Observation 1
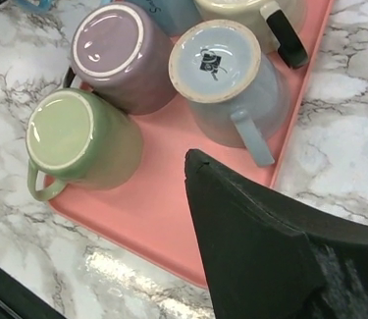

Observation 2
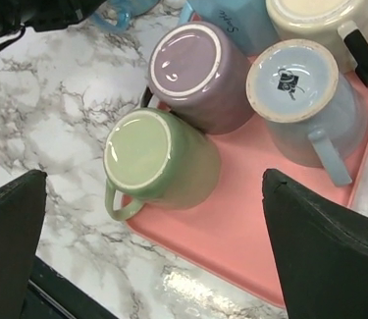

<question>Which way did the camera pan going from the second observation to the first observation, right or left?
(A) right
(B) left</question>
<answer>(A)</answer>
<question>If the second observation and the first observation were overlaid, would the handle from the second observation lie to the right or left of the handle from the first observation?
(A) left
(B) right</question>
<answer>(B)</answer>
